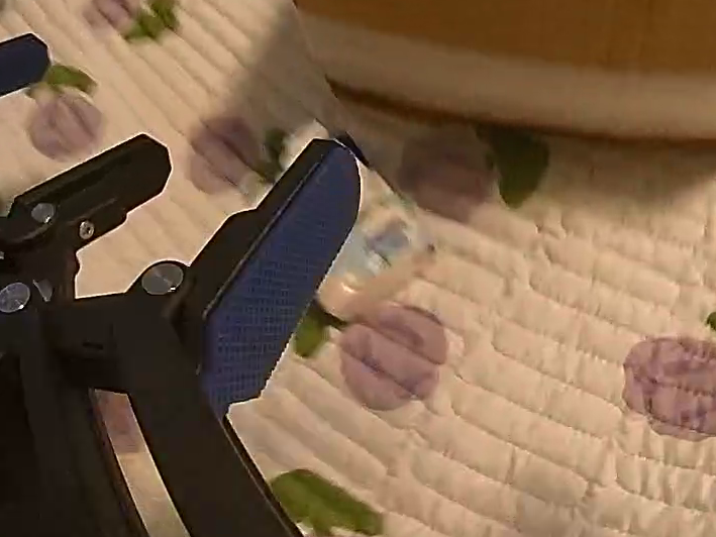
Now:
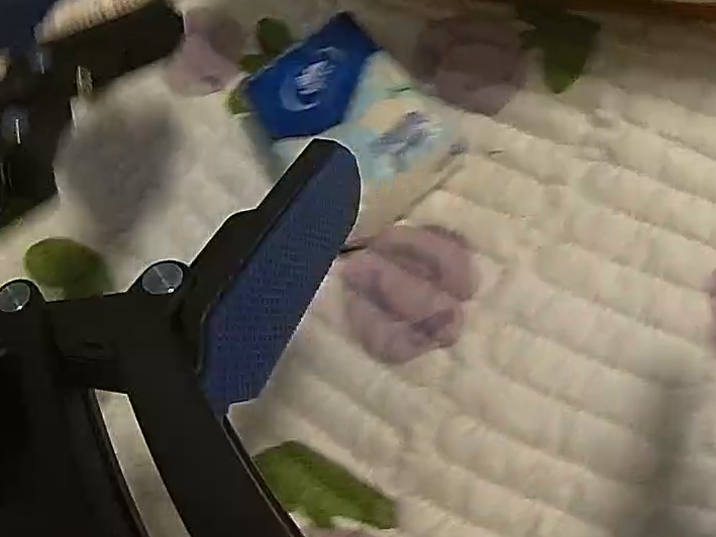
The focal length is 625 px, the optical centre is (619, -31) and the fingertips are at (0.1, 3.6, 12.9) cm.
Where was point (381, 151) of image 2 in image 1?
[370, 249]
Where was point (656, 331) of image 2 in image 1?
[584, 393]
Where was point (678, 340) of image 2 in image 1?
[599, 400]
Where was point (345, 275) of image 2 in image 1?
[342, 342]
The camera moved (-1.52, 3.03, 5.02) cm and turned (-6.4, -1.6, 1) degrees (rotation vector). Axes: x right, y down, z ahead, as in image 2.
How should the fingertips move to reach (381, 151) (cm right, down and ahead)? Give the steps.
Same point in image 1: (370, 249)
Lens distortion: too large to triangulate
Estimated depth: about 17.4 cm
Right of the camera: about -7.2 cm
Down from the camera: about 5.5 cm
Offset = (right, down, depth) - fingertips = (-7.2, 5.5, 17.4) - (0.1, 3.6, 12.9) = (-7.3, 1.9, 4.5) cm
Between the fingers? no
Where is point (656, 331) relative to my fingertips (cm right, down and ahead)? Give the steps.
Same point in image 1: (584, 393)
Lens distortion: too large to triangulate
Estimated depth: about 15.3 cm
Right of the camera: about 1.0 cm
Down from the camera: about 10.1 cm
Offset = (right, down, depth) - fingertips = (1.0, 10.1, 15.3) - (0.1, 3.6, 12.9) = (0.9, 6.5, 2.4) cm
Between the fingers? no
